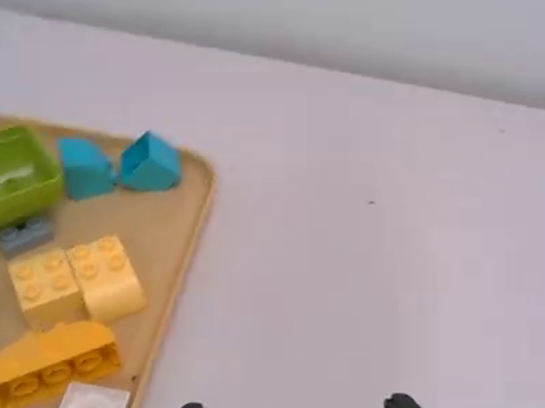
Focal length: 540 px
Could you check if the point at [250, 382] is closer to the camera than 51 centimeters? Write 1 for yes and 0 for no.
1

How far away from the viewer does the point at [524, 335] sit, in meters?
About 0.340 meters.

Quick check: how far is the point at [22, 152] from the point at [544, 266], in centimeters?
About 37.7 centimeters.

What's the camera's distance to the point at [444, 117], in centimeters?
About 50.5 centimeters.

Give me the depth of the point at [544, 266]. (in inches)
About 15.1 inches.

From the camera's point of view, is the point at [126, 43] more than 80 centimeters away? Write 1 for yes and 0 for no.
0

